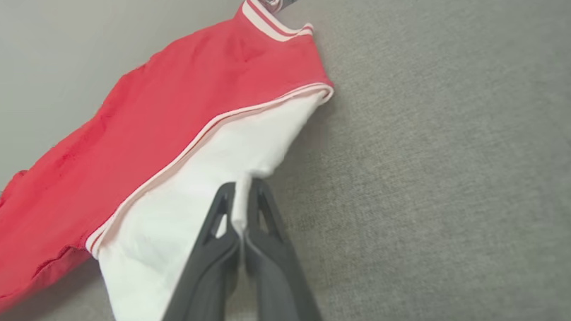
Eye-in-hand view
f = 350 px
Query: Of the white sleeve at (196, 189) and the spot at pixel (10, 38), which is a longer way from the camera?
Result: The spot at pixel (10, 38)
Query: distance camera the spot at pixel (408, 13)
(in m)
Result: 0.234 m
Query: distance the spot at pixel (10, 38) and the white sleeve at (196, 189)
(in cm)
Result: 62.9 cm
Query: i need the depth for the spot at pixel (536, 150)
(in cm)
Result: 14.7 cm
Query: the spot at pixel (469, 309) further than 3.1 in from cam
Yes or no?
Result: Yes
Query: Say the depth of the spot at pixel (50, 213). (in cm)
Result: 29.2 cm
